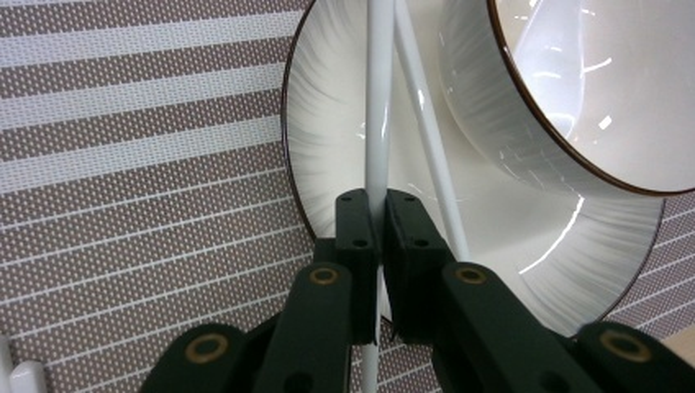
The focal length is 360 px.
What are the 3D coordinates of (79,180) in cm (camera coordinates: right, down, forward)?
(-10.1, -0.6, 13.3)

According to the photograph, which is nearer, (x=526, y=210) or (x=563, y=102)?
(x=563, y=102)

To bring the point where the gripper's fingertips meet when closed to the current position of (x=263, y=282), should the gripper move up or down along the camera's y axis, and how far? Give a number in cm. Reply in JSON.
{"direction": "down", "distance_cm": 2.8}

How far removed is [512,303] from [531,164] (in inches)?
2.57

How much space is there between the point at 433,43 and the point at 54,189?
16.9 cm

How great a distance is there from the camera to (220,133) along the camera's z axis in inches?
5.81

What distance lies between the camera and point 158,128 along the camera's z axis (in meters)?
0.141

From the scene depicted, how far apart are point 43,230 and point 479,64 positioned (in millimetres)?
160

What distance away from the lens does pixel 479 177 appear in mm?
168

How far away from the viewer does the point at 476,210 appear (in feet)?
0.548

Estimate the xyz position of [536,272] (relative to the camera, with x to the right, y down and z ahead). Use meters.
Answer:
(0.089, 0.036, 0.167)

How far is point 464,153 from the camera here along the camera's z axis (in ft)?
0.547

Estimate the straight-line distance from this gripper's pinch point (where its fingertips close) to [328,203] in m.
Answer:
0.033

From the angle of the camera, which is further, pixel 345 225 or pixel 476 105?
pixel 476 105

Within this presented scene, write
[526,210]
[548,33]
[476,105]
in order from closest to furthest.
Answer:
[476,105]
[548,33]
[526,210]

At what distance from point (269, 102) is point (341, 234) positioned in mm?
93

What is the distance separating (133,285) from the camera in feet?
0.443

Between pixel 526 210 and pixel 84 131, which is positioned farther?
pixel 526 210

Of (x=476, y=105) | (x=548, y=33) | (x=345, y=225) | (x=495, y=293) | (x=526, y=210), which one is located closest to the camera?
(x=495, y=293)

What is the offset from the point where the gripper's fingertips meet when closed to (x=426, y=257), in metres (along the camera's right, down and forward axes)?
(0.007, 0.006, -0.037)

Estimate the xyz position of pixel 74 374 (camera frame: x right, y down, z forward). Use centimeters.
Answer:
(-9.9, 6.4, 12.8)

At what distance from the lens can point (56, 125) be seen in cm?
13.2

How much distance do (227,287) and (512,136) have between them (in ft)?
0.389

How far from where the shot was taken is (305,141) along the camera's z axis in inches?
5.34

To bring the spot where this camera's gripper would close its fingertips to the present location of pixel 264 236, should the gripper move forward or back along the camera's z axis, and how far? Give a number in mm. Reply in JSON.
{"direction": "forward", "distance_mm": 35}

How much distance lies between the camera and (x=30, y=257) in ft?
0.417

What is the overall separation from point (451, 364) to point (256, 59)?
0.139 meters
